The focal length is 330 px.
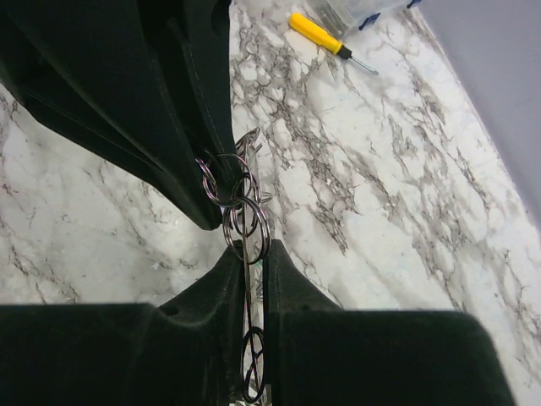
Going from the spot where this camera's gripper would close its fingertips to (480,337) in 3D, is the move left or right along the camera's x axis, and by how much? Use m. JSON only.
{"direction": "right", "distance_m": 0.025}

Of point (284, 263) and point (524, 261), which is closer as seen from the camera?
point (284, 263)

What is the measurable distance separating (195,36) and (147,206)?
287 millimetres

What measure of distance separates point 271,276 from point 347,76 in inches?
17.27

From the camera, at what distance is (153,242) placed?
33.4 cm

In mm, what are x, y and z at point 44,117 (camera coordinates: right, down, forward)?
(-78, -30, 112)

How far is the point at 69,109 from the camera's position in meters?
0.099

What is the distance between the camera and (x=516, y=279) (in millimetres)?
462

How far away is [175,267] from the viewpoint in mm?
333

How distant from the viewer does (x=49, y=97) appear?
0.096 metres

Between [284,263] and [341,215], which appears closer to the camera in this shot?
[284,263]

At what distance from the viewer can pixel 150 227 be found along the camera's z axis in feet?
1.107

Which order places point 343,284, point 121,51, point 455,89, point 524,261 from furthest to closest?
1. point 455,89
2. point 524,261
3. point 343,284
4. point 121,51

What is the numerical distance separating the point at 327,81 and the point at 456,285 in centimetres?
32.3

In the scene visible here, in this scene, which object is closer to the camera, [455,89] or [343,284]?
[343,284]

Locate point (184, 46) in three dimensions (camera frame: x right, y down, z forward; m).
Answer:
(-0.021, -0.039, 0.080)

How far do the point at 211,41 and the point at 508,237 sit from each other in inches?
21.32

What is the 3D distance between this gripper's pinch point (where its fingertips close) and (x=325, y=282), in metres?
0.246

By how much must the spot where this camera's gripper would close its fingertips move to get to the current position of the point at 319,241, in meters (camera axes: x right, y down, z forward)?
(0.060, 0.023, 0.239)

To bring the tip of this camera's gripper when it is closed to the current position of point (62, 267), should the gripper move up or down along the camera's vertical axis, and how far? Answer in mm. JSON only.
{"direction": "down", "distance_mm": 38}

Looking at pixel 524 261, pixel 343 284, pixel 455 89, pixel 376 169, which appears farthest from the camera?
pixel 455 89

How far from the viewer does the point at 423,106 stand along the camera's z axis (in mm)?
503

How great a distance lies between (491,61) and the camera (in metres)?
0.502

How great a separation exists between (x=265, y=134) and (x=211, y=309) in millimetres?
351

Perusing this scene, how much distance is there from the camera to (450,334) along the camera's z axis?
0.031 m

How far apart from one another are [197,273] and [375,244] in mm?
217

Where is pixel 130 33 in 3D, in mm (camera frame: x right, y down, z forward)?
(-29, -35, 66)
